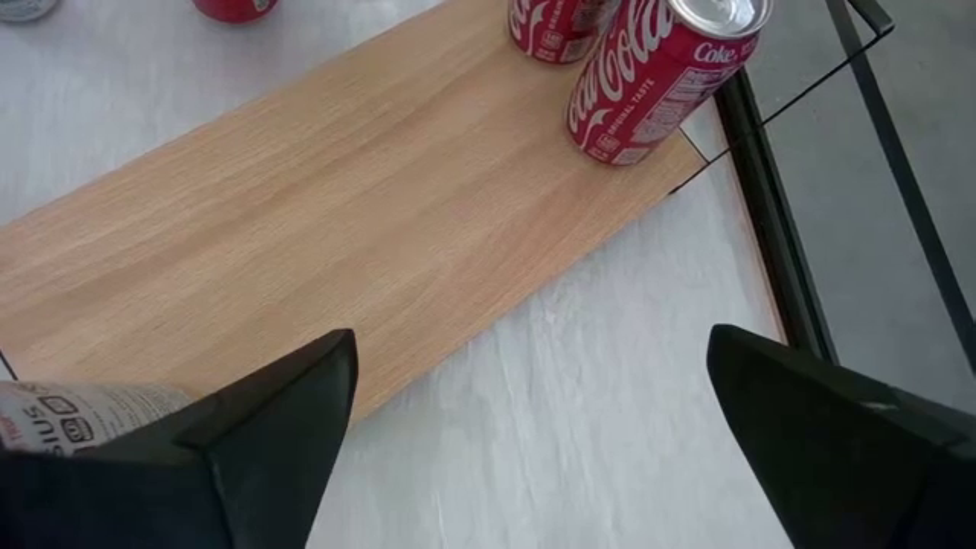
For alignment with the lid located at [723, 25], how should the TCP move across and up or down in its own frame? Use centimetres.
right: 9.4, then up: 8.3
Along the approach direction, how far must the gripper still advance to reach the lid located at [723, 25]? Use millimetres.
142
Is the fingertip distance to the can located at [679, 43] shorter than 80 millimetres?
no
